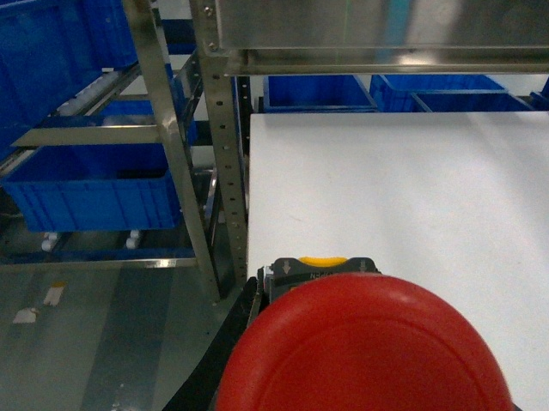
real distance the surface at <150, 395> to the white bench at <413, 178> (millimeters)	915
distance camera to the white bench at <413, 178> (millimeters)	434
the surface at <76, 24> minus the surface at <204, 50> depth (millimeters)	197
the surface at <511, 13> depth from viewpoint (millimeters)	387
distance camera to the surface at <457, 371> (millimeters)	61
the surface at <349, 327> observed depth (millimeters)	67
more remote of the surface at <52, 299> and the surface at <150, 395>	surface at <52, 299>
